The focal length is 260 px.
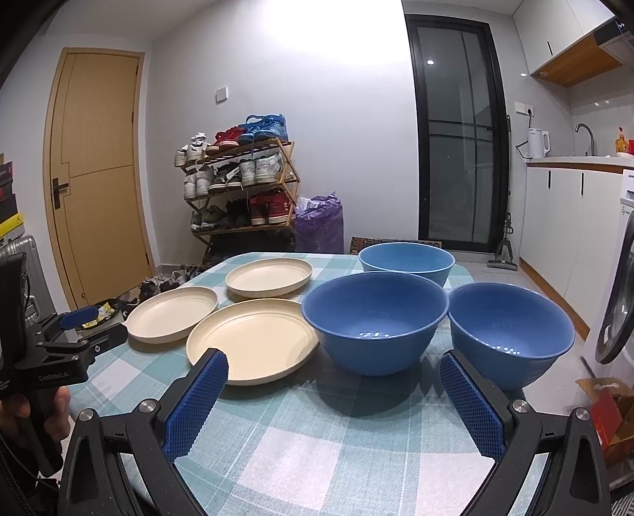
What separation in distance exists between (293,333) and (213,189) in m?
1.115

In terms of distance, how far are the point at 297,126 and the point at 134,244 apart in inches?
65.07

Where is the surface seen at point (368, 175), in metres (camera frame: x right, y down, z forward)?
(0.267, -0.441, 1.301)

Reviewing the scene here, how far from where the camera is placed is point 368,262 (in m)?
0.471

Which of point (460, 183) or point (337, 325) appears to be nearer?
point (337, 325)

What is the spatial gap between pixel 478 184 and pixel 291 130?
4.697 feet

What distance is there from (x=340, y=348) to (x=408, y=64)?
1452mm

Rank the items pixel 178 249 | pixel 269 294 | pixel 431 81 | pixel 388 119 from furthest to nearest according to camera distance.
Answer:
pixel 178 249
pixel 431 81
pixel 388 119
pixel 269 294

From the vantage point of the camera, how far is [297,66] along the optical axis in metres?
1.207

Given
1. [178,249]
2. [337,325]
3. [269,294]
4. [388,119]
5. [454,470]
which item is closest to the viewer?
[454,470]

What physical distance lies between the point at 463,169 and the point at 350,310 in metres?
1.857

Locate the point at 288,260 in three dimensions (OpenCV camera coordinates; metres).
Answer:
(-0.070, 0.007, 0.644)

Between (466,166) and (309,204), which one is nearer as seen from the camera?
(309,204)

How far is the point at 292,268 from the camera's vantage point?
0.625 metres

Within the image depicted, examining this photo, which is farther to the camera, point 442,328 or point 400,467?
point 442,328

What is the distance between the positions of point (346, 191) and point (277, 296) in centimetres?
99.9

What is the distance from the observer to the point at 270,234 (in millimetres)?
1517

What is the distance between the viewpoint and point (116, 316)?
0.802m

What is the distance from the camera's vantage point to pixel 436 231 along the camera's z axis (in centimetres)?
189.6

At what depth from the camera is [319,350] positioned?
0.333 metres

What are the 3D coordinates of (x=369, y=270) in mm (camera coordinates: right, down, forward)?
(81, 20, 393)

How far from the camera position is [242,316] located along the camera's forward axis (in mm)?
413

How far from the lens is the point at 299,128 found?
1.334 m
